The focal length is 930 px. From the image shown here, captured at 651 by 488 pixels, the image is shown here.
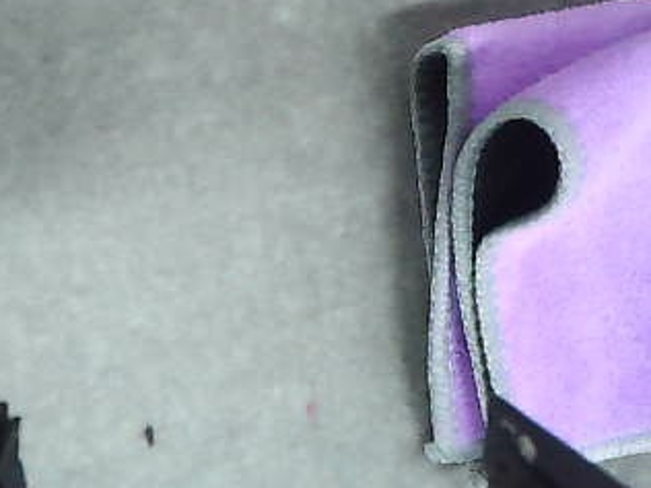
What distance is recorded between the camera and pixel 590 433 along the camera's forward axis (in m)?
0.28

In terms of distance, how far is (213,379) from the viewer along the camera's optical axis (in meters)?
0.23

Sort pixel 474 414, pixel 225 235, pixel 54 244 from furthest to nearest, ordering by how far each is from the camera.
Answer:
pixel 474 414 > pixel 225 235 > pixel 54 244

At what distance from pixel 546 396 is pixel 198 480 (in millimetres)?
100

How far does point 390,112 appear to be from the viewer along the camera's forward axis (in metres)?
0.25

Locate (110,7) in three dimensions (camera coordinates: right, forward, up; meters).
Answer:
(-0.049, 0.209, 0.054)

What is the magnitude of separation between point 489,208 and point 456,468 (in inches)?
3.05

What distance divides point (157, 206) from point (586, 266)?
12.5 cm

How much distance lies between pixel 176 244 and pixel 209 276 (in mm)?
12

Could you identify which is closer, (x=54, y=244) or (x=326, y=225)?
(x=54, y=244)

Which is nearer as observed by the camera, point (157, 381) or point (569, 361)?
point (157, 381)

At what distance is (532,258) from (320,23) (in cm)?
8.7

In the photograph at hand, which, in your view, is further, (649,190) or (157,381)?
(649,190)

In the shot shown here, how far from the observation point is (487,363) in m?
0.25

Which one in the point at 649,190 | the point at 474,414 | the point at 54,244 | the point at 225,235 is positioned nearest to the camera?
the point at 54,244

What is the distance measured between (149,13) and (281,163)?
4.9 centimetres

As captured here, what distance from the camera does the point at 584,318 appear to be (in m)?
0.27

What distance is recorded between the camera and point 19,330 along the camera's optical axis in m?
0.21

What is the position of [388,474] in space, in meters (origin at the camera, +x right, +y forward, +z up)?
(0.017, 0.260, -0.063)

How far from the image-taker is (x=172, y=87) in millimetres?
218

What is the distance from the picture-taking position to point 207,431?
232 millimetres

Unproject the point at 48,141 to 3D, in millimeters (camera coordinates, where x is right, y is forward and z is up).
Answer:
(-62, 205, 23)

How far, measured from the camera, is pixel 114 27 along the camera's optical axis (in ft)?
0.69
